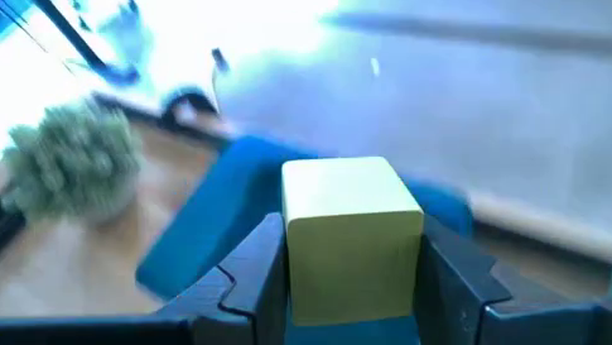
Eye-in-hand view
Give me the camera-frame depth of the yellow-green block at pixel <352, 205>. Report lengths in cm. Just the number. 9.1
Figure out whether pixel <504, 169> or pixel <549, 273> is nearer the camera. pixel <549, 273>
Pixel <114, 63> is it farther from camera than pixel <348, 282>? Yes.
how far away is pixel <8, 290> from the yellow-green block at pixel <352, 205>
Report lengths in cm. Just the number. 55.9
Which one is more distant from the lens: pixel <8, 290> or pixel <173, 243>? pixel <8, 290>
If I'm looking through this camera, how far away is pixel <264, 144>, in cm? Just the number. 44.7
